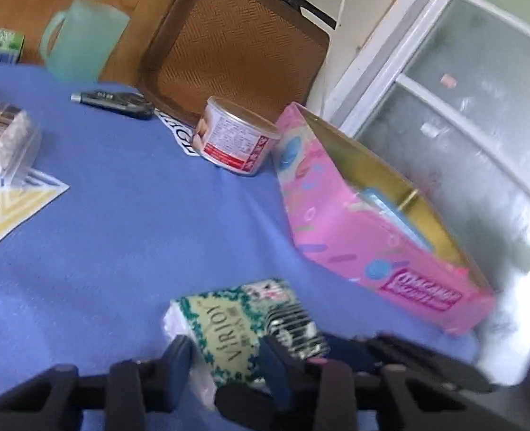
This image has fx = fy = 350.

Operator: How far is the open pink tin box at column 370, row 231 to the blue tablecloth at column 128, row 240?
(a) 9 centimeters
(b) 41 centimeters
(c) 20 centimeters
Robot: (c)
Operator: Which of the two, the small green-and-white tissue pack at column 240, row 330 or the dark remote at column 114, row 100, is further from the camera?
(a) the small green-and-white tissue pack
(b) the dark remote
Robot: (b)
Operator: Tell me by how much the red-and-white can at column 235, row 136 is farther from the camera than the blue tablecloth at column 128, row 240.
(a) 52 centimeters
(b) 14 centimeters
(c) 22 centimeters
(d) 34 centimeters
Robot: (b)
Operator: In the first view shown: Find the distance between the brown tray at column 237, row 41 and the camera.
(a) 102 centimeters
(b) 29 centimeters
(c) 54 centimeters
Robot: (c)
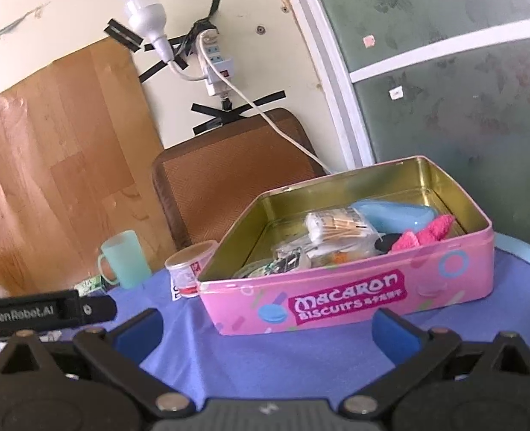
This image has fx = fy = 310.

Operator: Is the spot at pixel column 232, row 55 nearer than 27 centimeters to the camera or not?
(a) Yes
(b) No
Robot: (b)
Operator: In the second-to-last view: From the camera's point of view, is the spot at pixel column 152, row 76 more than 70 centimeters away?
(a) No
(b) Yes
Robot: (a)
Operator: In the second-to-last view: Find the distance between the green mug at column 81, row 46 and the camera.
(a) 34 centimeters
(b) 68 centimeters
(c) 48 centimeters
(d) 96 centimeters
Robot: (a)
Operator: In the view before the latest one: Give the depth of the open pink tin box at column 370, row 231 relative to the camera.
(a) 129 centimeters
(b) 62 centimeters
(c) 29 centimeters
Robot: (c)
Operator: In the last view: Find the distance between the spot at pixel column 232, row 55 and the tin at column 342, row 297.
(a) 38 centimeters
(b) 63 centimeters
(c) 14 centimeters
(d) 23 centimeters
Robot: (b)
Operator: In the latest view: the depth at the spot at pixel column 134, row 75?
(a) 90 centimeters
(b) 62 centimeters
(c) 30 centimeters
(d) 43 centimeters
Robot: (b)
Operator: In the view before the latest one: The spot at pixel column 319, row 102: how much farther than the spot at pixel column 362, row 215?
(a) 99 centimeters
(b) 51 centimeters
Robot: (b)
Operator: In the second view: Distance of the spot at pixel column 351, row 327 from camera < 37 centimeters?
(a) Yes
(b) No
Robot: (a)
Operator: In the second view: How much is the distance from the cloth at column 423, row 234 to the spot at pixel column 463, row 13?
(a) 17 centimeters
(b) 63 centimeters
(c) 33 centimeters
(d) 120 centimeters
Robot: (c)
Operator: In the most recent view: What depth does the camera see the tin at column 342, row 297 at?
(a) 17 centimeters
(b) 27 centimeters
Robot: (b)
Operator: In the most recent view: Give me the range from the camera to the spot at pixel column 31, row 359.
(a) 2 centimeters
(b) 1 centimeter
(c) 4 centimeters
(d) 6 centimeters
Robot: (d)
